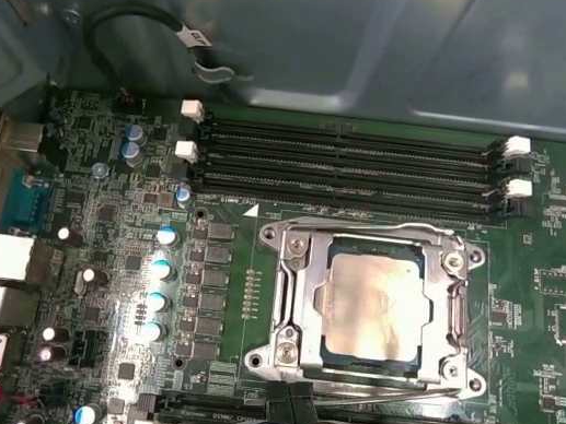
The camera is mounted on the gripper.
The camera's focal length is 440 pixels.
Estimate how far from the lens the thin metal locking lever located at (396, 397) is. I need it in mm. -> about 179 millimeters
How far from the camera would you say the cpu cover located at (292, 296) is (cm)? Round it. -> about 18 centimeters
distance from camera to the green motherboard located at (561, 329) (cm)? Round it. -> about 19 centimeters
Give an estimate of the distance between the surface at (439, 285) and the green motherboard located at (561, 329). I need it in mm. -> about 60 millimeters
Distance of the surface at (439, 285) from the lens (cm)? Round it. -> about 19 centimeters
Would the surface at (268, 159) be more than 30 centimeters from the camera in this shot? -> no
